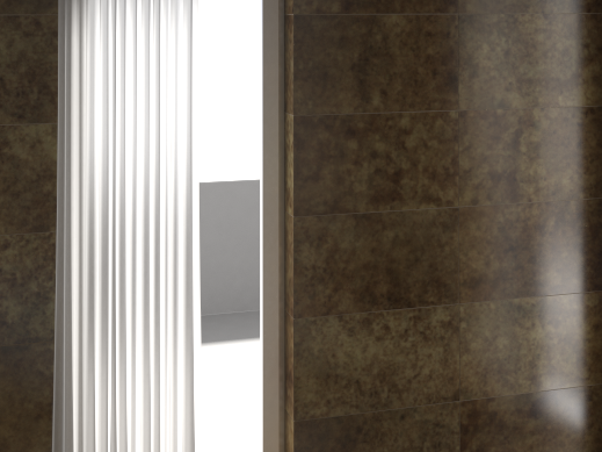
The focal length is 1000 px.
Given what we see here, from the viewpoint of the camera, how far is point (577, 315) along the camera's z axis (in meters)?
4.02

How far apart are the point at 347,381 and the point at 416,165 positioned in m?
0.80

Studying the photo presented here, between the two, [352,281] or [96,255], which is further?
[352,281]

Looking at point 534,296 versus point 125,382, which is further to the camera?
point 534,296

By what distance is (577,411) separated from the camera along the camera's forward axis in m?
4.09

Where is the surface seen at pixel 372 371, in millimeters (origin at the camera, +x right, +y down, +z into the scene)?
(260, 503, 3823)

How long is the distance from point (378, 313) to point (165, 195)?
91cm

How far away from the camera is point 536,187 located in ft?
12.7

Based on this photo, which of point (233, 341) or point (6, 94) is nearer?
point (6, 94)

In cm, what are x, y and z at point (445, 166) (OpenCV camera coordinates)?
(54, -22, 375)

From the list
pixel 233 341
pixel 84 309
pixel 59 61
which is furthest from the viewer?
pixel 233 341

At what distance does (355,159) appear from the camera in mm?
3647

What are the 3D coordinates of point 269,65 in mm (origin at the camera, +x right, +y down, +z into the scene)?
(-114, -570, 3594)

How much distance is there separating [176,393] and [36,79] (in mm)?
1154

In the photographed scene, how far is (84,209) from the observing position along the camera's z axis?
3.41 m

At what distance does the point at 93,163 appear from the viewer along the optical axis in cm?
335

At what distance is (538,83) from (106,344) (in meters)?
1.82

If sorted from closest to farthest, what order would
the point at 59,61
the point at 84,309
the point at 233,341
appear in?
the point at 59,61, the point at 84,309, the point at 233,341

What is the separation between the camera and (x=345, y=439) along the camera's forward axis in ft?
12.6

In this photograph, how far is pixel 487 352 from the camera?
12.9 ft

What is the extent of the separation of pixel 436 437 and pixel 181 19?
180cm

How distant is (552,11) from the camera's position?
12.3ft

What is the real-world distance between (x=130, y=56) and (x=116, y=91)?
0.41 feet
